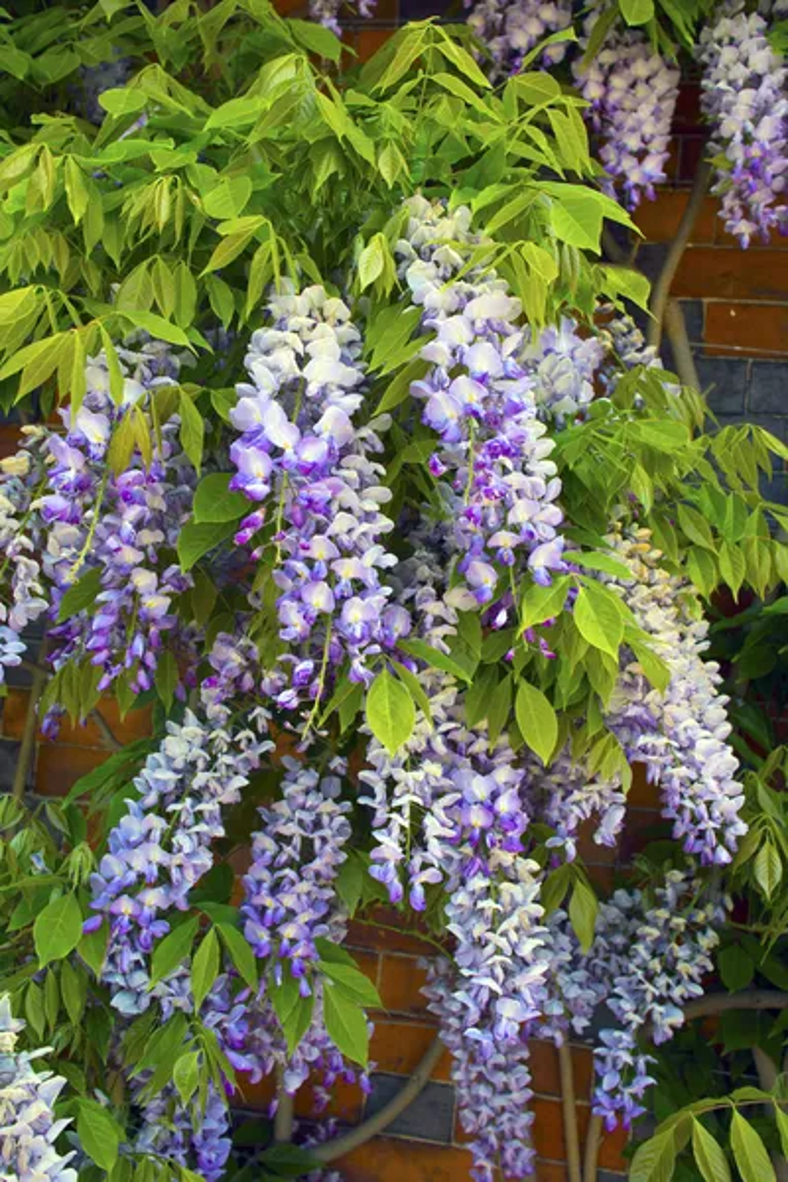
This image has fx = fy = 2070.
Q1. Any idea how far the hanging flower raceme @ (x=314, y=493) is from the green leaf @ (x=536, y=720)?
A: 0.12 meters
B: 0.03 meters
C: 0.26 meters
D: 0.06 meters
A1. C

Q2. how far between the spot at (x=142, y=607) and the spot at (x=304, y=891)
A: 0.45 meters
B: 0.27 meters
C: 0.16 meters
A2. B

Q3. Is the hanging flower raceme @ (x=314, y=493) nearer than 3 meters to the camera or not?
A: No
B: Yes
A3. B

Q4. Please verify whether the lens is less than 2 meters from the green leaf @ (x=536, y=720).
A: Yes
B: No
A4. A

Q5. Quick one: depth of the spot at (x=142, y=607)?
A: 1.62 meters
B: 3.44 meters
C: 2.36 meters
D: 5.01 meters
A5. A

